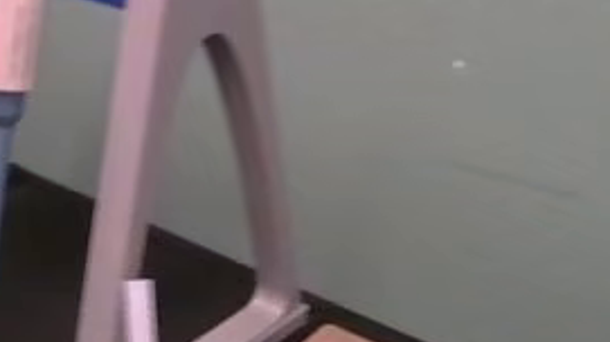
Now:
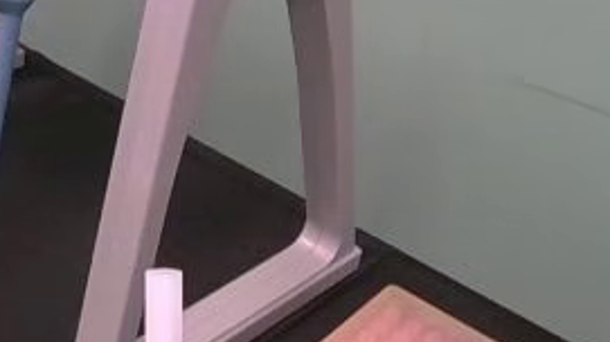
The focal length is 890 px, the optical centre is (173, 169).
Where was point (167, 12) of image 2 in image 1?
[128, 115]
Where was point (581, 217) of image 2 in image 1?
[510, 275]
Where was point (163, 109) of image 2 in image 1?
[130, 190]
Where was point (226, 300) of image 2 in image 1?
out of view
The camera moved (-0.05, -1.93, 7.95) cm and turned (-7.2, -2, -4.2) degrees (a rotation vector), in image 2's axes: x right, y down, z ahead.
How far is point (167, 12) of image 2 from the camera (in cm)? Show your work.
In image 1: (128, 115)
Lens distortion: small
Without the rotation = (128, 115) rotated by (7.2, 2, 4.2) degrees = (167, -1)
Parallax in y = -1 - 12 = -13 px
Pixels from centre = -1 - 169 = -170 px
Depth = (focal length * move down - pixels from centre * move ahead) / parallax = (890 * (-1.93) - (-170) * 7.95) / (-13) = (-1717.7 - (-1351.5)) / (-13) = -366.2 / (-13) = 28.2 cm
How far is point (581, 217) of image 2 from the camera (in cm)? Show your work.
In image 1: (510, 275)
Lens distortion: small
Without the rotation = (510, 275) rotated by (7.2, 2, 4.2) degrees = (538, 189)
Parallax in x = 538 - 581 = -43 px
Pixels from centre = 538 - 173 = 365 px
Depth = (focal length * move right - pixels from centre * move ahead) / parallax = (890 * (-0.05) - 365 * 7.95) / (-43) = (-44.5 - 2901.75) / (-43) = -2946.25 / (-43) = 68.5 cm
